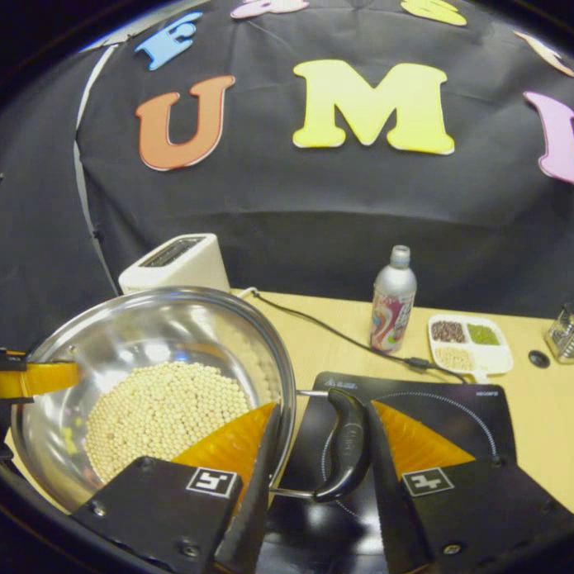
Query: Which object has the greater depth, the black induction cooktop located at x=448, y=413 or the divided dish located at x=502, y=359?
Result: The divided dish, I'd say.
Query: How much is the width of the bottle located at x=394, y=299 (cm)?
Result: 6.5 centimetres wide.
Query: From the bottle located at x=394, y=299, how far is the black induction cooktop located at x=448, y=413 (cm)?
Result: Close to 19.9 centimetres.
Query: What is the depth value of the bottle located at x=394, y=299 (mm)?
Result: 377 millimetres or so.
